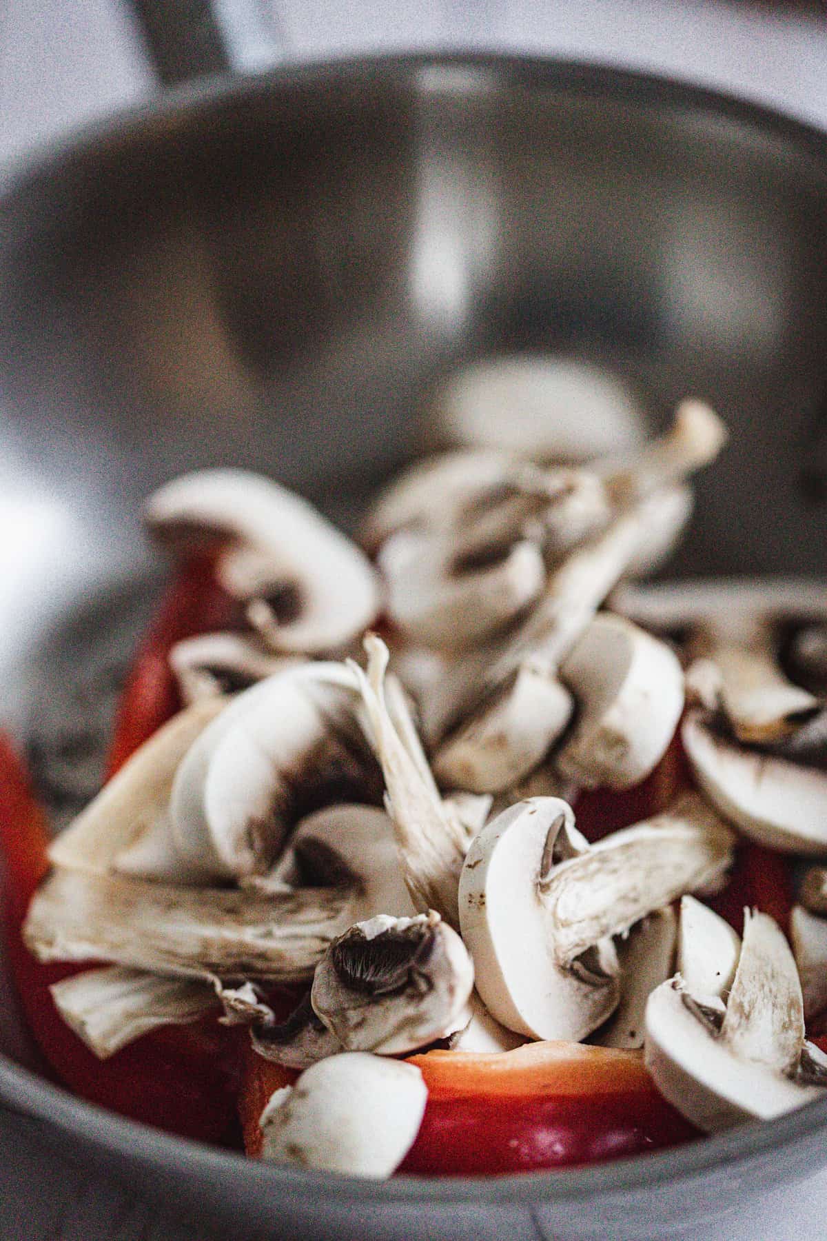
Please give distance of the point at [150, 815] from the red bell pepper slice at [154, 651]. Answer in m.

~0.063 meters

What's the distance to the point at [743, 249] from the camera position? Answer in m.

~0.337 meters

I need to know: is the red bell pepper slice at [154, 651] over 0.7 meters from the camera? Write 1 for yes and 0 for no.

0

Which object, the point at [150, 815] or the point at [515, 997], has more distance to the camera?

the point at [150, 815]

